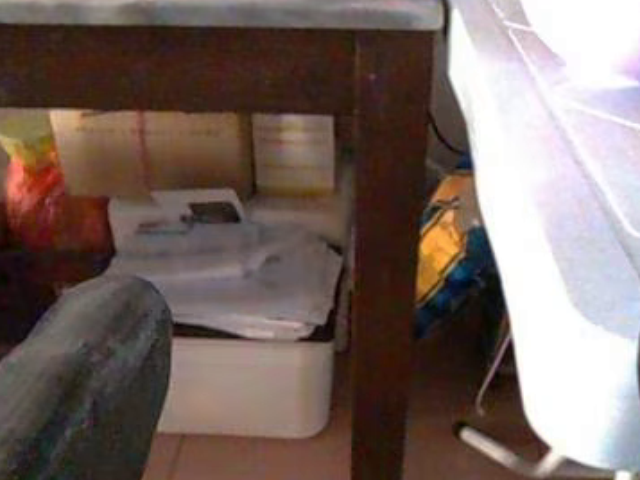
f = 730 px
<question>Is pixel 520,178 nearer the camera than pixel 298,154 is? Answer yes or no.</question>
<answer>yes</answer>
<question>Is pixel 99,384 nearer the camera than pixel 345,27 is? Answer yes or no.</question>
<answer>yes</answer>
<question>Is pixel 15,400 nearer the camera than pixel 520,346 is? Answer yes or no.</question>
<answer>yes</answer>
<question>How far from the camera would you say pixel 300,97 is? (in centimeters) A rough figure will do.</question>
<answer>61 cm</answer>
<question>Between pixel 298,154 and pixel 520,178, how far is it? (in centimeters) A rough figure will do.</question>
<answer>92 cm</answer>
